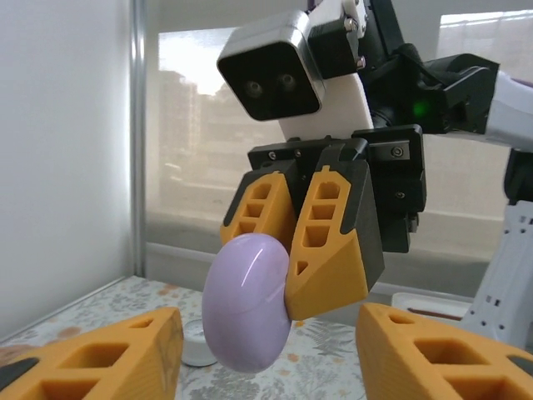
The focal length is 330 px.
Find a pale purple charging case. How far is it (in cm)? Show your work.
Pixel: (246, 322)
Edge pixels: (243, 235), (248, 373)
Size in pixels = sqrt((248 - 243)^2 + (373 - 235)^2) = 138 px
Physical size ≈ 4.6 cm
Depth = focal length * physical size / size in pixels = 330 * 4.6 / 138 = 11.0 cm
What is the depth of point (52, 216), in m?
0.716
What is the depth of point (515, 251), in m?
0.387
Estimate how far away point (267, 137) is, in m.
0.840
